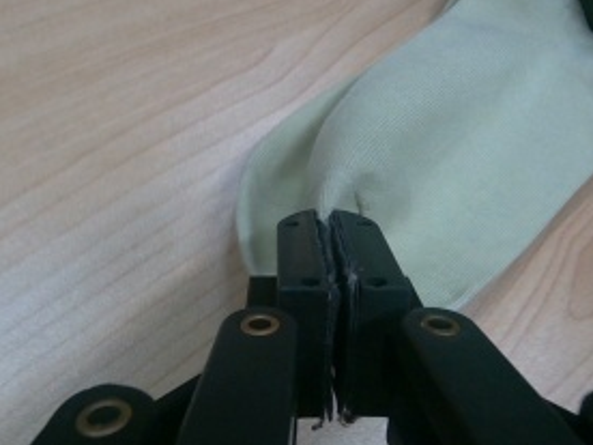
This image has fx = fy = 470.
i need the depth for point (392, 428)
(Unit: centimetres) 7.7
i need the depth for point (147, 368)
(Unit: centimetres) 11.1
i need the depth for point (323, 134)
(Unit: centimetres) 12.2
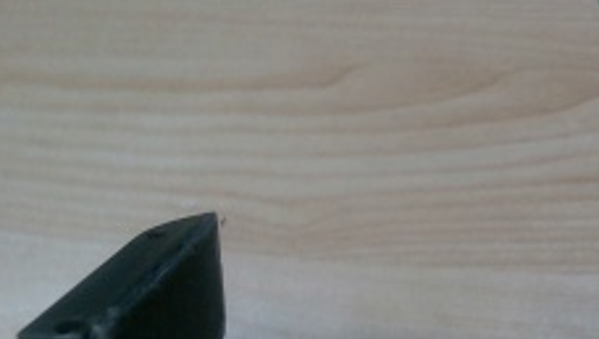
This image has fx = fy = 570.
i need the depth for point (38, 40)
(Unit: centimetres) 24.1
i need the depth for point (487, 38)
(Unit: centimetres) 20.9
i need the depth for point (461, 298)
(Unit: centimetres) 13.2
